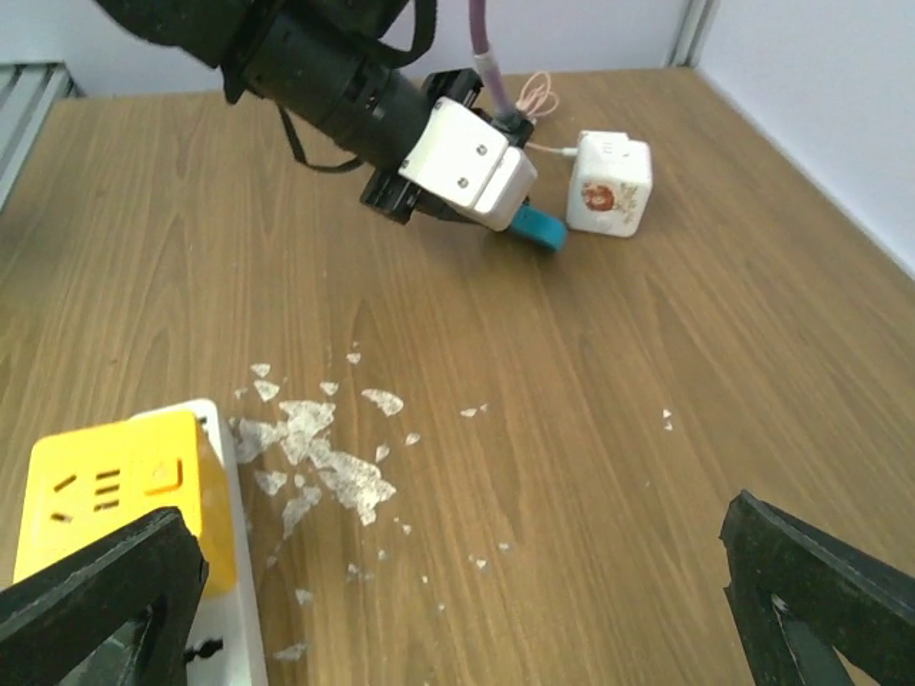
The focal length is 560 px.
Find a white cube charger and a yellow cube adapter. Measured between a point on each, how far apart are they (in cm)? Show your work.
White cube charger: at (611, 182), depth ≈ 41.8 cm
Yellow cube adapter: at (122, 493), depth ≈ 20.2 cm
Offset across the image ≈ 29.5 cm
Depth offset = 41.8 - 20.2 = 21.6 cm
Straight-line distance = sqrt(offset across the image^2 + depth offset^2) = sqrt(29.5^2 + 21.6^2) = 36.6 cm
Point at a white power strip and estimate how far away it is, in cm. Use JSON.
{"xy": [240, 572], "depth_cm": 25.3}
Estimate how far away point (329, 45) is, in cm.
28.1
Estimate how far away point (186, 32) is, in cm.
26.0
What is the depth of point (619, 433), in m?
0.34
